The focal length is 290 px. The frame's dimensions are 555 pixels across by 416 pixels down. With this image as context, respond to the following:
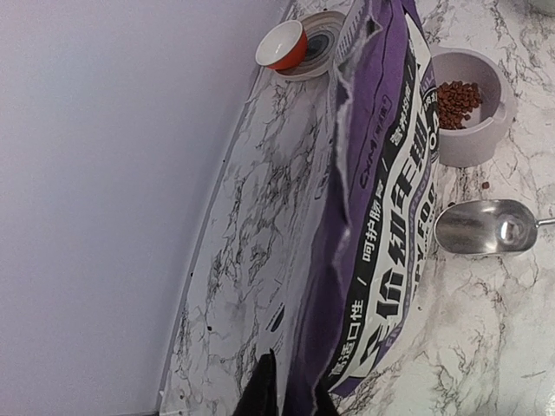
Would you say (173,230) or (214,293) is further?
(173,230)

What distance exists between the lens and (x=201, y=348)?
0.50 m

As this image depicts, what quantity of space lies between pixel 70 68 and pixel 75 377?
577mm

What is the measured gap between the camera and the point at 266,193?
50.0cm

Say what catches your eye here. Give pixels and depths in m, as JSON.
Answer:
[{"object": "saucer", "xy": [322, 45], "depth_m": 0.505}]

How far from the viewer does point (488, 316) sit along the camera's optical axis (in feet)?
0.82

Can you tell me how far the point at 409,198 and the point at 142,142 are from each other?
48.9cm

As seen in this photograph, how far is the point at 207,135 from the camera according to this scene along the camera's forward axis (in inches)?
23.20

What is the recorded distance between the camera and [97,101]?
1.337 ft

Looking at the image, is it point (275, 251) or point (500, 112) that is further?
point (275, 251)

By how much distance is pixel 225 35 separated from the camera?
56.6 cm

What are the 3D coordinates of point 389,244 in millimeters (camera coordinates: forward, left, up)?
(125, -48, -14)

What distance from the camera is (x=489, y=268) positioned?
26.3 cm

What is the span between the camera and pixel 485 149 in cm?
27.6

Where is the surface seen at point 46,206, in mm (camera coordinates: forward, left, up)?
(373, 389, 12)

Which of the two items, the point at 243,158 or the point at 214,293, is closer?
the point at 214,293

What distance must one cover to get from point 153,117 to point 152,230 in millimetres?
218

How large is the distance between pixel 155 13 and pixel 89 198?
14.66 inches
